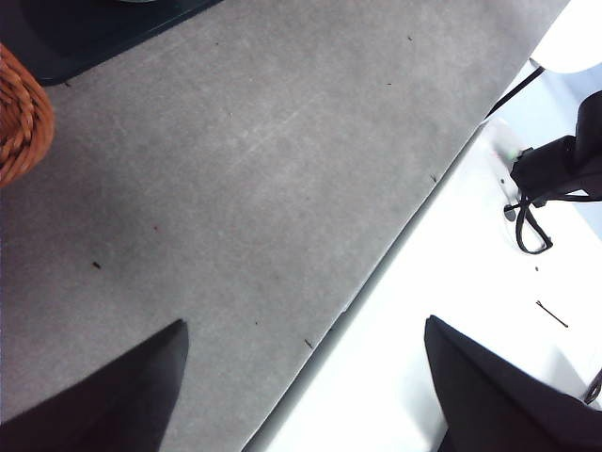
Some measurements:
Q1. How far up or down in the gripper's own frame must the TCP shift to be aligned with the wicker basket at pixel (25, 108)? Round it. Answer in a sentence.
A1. In the gripper's frame, the vertical correction needed to align with the wicker basket at pixel (25, 108) is 5 cm up.

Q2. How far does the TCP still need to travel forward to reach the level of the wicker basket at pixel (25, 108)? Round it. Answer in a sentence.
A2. The wicker basket at pixel (25, 108) lies ahead of the gripper tips, along the gripper axis, by 11 cm.

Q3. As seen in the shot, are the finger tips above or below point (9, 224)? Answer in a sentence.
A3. The finger tips appear below point (9, 224) in the shot.

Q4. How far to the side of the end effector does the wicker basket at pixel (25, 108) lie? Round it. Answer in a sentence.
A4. The side-to-side move that centers the gripper on the wicker basket at pixel (25, 108) is 14 cm left.

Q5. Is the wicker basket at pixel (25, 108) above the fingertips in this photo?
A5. Yes.

